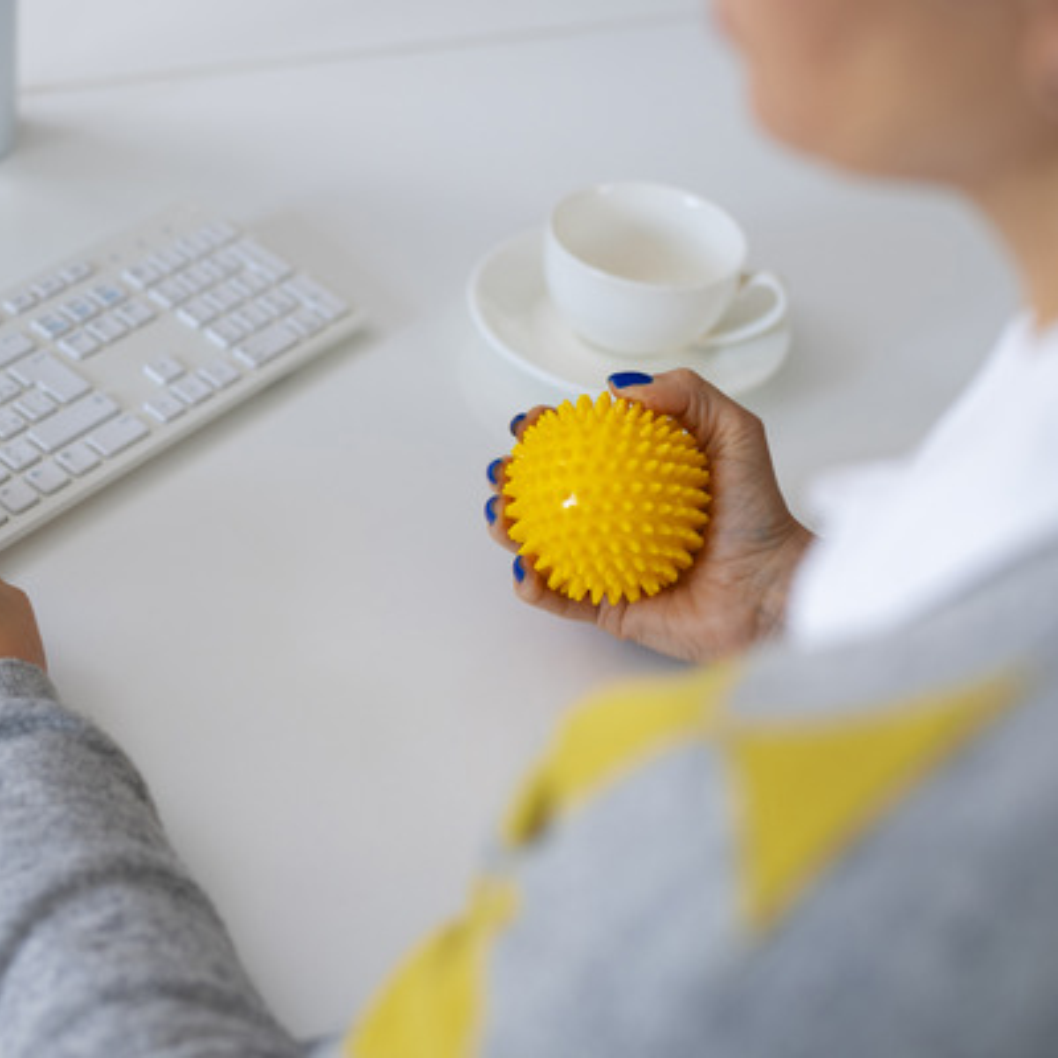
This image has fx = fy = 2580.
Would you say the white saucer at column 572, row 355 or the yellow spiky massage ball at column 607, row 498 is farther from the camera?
white saucer

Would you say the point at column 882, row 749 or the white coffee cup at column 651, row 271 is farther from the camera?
white coffee cup at column 651, row 271

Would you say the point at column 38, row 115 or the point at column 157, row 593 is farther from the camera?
point at column 38, row 115

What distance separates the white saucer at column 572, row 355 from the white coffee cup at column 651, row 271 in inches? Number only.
2.4

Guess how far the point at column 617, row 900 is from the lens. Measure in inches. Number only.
29.7

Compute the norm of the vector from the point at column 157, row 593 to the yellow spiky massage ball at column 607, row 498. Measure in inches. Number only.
7.6

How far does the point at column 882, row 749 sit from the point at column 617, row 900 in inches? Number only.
3.5

